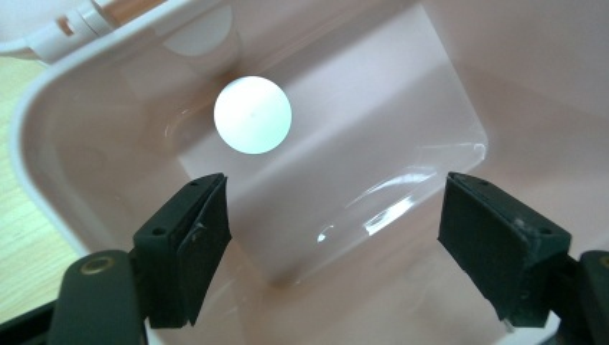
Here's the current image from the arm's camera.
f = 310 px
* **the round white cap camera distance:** 0.159 m
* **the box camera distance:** 0.232 m
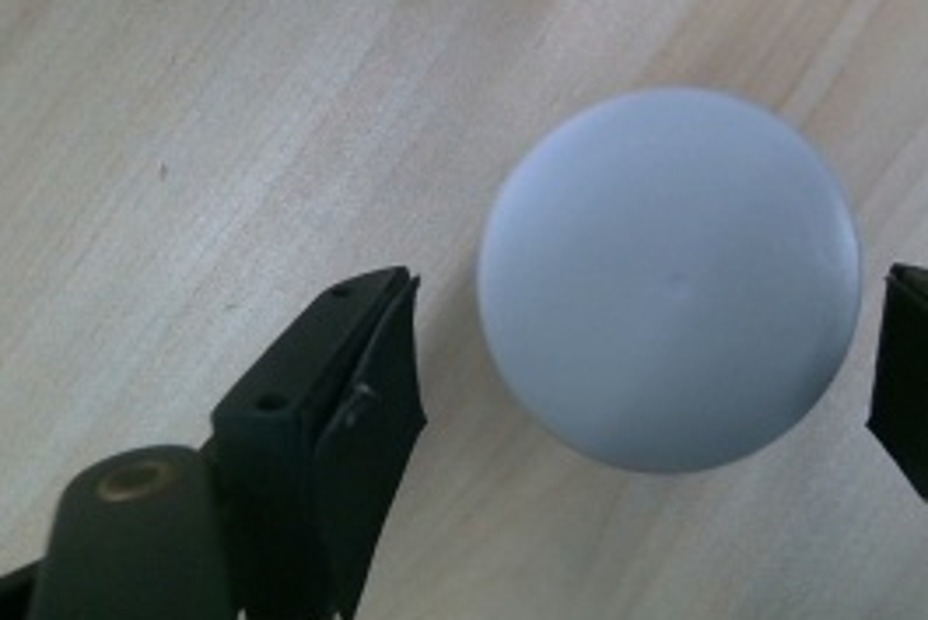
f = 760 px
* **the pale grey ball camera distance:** 0.082 m
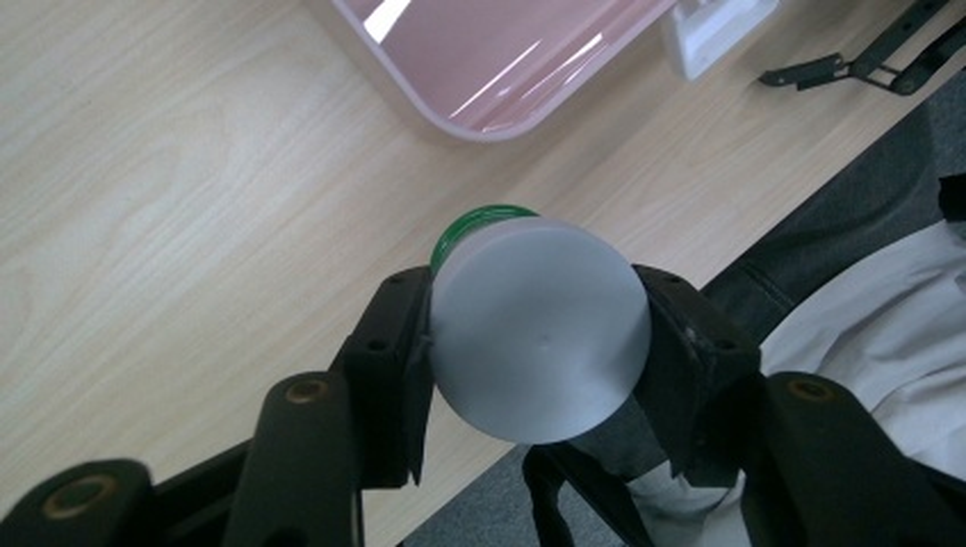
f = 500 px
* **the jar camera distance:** 0.089 m
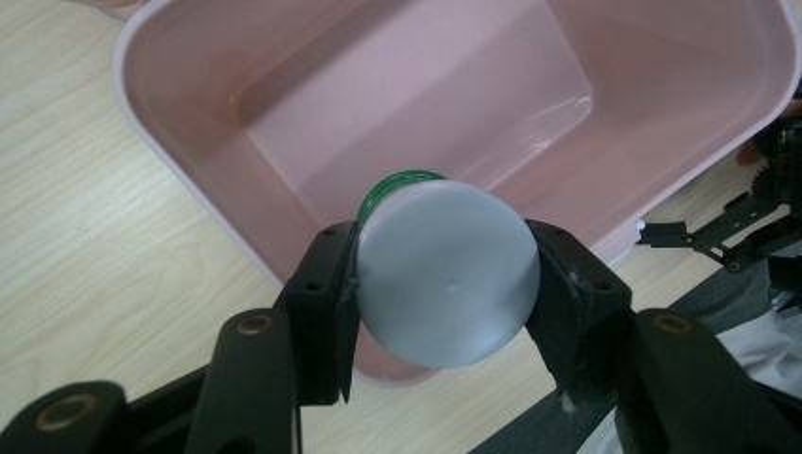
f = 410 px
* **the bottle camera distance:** 0.089 m
